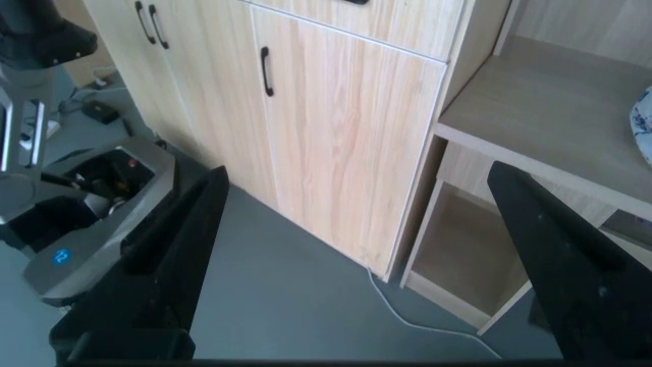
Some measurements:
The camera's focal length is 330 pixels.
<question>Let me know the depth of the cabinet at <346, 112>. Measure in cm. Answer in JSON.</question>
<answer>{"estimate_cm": 71.6}</answer>
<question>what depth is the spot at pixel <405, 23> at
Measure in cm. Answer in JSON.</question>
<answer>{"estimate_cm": 53.2}</answer>
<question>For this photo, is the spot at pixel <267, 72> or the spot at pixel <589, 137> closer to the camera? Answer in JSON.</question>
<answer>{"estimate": "spot at pixel <589, 137>"}</answer>
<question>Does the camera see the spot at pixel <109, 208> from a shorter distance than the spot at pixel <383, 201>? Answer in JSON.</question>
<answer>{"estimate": false}</answer>
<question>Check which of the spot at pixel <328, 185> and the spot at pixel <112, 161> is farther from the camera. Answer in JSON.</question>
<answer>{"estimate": "spot at pixel <112, 161>"}</answer>
